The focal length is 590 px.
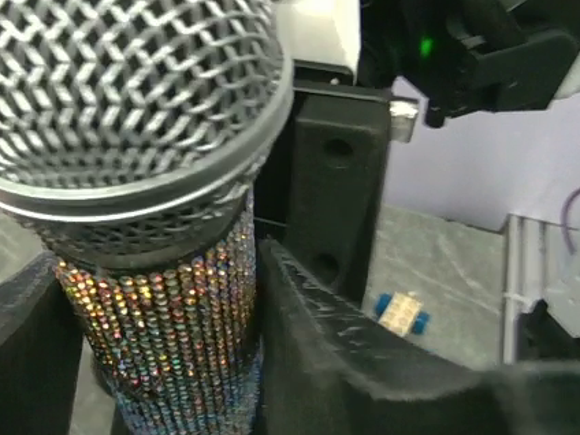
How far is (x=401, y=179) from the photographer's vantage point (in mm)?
959

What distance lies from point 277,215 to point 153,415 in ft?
0.252

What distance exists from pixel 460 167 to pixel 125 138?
0.881 metres

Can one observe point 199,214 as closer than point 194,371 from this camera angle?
Yes

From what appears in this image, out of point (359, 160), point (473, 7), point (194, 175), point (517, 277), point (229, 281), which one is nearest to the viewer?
point (194, 175)

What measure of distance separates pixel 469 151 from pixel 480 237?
0.124 m

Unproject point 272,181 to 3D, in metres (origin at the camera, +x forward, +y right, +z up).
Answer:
(0.185, -0.006, 0.011)

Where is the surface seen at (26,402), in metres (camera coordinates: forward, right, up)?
(0.089, -0.041, -0.029)

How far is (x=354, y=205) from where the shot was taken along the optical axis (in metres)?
0.163

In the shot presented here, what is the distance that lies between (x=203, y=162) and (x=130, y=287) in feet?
0.104

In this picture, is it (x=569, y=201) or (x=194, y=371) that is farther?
(x=569, y=201)

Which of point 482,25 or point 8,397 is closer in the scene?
point 8,397

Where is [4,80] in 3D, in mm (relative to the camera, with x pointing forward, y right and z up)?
(66, -34, 16)

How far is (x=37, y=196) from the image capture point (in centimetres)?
7.2

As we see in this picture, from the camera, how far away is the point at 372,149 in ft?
0.510

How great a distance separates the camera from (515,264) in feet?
2.824

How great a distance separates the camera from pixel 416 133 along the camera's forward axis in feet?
2.921

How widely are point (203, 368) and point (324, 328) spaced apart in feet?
0.138

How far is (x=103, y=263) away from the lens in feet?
0.293

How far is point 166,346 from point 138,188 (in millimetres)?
48

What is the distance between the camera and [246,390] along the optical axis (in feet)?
0.467

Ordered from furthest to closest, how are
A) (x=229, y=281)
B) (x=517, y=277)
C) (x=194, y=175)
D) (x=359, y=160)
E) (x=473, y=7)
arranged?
(x=517, y=277)
(x=473, y=7)
(x=359, y=160)
(x=229, y=281)
(x=194, y=175)

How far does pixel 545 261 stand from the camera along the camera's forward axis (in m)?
0.869
